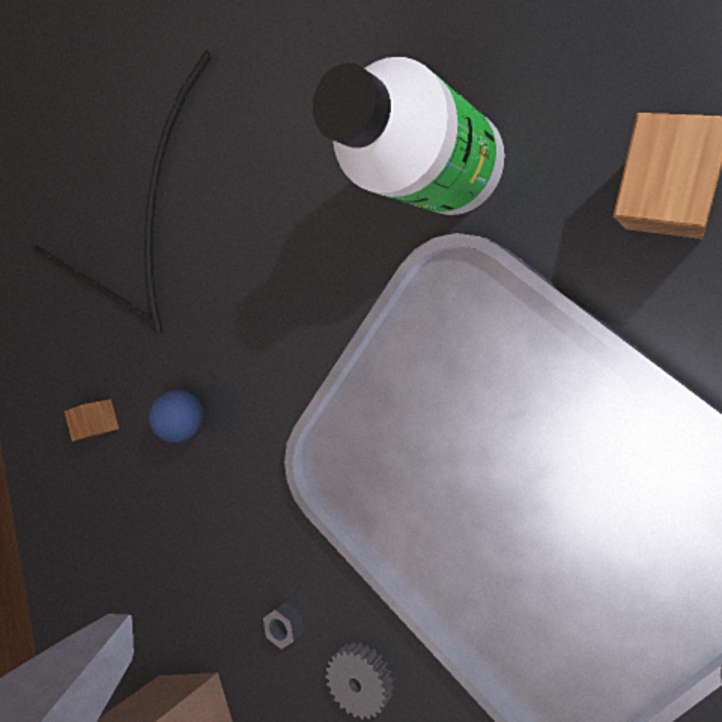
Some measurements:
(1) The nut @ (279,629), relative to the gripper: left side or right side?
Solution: Left.
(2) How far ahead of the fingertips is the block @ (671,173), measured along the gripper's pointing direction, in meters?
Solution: Around 0.156m.
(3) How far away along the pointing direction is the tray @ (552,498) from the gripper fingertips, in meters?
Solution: Around 0.215m.
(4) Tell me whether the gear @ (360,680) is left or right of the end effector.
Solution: Left.
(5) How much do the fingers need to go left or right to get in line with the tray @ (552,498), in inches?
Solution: 3.3in to the right.
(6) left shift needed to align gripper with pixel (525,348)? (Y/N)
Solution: N.
